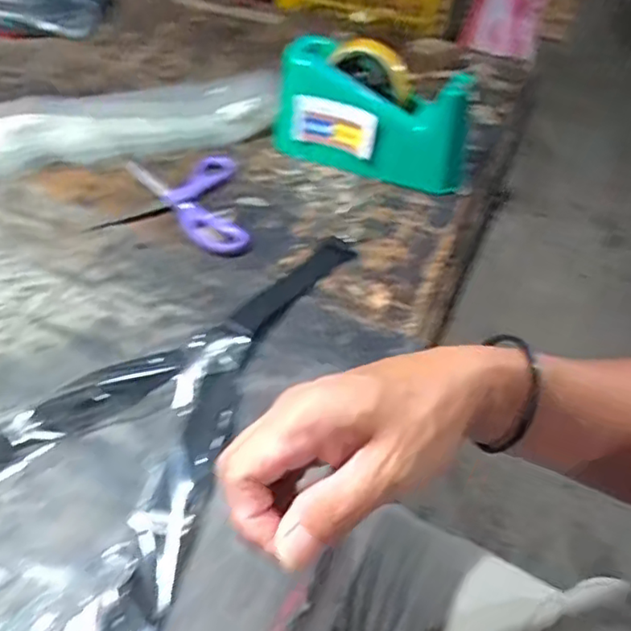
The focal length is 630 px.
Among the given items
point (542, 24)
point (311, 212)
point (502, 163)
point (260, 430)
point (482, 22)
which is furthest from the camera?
point (542, 24)

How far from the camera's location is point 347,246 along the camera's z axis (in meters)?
0.562

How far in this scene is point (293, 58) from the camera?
0.600 metres

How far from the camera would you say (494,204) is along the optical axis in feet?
2.447

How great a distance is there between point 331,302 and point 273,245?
8.5 centimetres

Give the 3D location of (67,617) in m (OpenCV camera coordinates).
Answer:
(-0.134, 0.163, 0.337)

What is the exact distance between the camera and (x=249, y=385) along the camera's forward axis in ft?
1.478

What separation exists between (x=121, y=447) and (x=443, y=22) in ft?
2.167

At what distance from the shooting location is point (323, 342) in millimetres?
489

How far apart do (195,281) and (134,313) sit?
0.058 m

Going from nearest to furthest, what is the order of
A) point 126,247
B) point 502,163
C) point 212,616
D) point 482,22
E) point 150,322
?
point 212,616, point 150,322, point 126,247, point 502,163, point 482,22

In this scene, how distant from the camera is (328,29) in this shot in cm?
101.8

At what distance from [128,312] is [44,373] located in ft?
0.268

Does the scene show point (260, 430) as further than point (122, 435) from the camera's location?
No

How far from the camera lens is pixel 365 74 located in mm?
622

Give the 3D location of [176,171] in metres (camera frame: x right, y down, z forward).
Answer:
(-0.144, -0.149, 0.650)

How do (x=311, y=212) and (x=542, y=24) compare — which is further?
(x=542, y=24)

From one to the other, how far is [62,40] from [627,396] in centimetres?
79.3

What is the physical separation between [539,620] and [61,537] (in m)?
0.333

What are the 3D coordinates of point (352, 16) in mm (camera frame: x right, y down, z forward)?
(56, -455, 954)

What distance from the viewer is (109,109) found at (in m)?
0.690

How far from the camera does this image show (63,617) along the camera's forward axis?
337 millimetres

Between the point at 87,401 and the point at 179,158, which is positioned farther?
the point at 179,158
